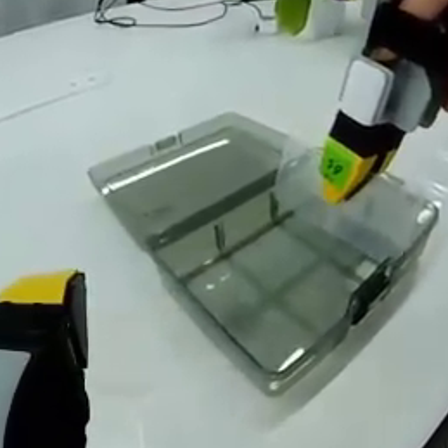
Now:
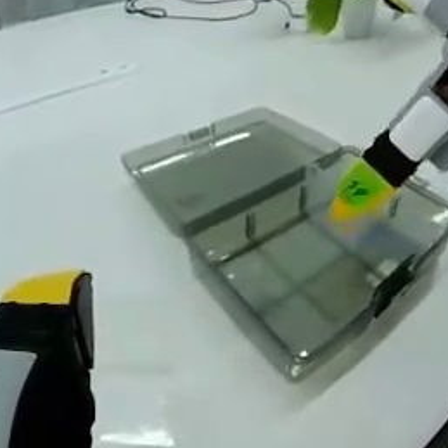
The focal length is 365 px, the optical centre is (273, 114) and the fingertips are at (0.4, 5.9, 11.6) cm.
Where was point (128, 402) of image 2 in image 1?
[106, 425]
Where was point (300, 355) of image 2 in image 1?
[276, 369]
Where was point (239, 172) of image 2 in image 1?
[207, 180]
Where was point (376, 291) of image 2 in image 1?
[352, 297]
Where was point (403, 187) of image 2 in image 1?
[378, 184]
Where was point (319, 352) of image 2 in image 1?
[297, 364]
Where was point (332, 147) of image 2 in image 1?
[301, 150]
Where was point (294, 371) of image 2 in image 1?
[273, 385]
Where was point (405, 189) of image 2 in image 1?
[381, 187]
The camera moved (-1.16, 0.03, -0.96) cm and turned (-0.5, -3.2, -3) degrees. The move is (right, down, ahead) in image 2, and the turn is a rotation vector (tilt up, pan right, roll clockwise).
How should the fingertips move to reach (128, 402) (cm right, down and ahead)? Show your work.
Match in image 1: (106, 425)
Lens distortion: too large to triangulate
Depth ≈ 14.7 cm
Right of the camera ≈ -8.3 cm
Down from the camera ≈ 16.4 cm
Offset = (right, down, depth) - fingertips = (-8.3, 16.4, 14.7) - (0.4, 5.9, 11.6) = (-8.7, 10.5, 3.1) cm
Is that point where the fingertips would close? no
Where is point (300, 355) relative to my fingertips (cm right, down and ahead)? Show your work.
Match in image 1: (276, 369)
Lens distortion: too large to triangulate
Depth ≈ 14.7 cm
Right of the camera ≈ 1.3 cm
Down from the camera ≈ 11.6 cm
Offset = (right, down, depth) - fingertips = (1.3, 11.6, 14.7) - (0.4, 5.9, 11.6) = (0.9, 5.7, 3.1) cm
Is that point where the fingertips would close? no
